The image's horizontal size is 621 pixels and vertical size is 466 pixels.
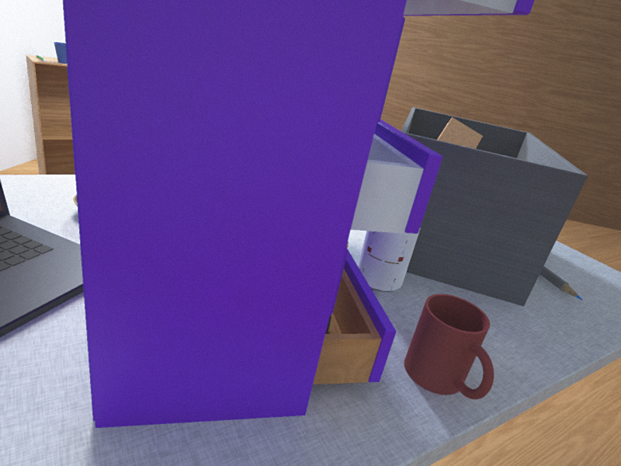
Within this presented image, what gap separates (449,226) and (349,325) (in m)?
0.272

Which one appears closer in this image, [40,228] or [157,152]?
[157,152]

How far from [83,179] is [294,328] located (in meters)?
0.189

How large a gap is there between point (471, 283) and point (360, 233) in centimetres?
22.6

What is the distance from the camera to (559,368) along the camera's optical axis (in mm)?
524

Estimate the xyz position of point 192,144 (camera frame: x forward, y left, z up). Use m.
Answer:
(0.252, 0.073, 0.054)

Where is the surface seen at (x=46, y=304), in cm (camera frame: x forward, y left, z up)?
(44.7, 28.8, -7.9)

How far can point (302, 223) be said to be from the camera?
0.964 feet

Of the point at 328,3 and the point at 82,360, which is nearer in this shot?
the point at 328,3

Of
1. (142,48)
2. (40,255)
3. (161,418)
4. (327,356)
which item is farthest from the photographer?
(40,255)

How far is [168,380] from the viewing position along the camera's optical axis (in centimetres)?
33.4

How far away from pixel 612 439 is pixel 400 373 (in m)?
1.770

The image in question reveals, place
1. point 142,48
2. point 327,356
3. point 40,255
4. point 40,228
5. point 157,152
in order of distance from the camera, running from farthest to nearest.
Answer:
point 40,228 → point 40,255 → point 327,356 → point 157,152 → point 142,48

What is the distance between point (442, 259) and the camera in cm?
65.8

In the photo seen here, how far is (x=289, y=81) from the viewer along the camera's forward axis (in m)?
0.247

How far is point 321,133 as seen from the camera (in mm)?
266

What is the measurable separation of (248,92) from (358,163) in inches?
3.43

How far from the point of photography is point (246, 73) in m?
0.240

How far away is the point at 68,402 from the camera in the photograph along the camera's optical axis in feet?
1.172

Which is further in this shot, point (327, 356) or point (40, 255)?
point (40, 255)

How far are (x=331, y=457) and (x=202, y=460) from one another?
0.355 feet

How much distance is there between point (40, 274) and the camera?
48.9cm

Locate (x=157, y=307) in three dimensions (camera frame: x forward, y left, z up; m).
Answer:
(0.300, 0.112, -0.054)
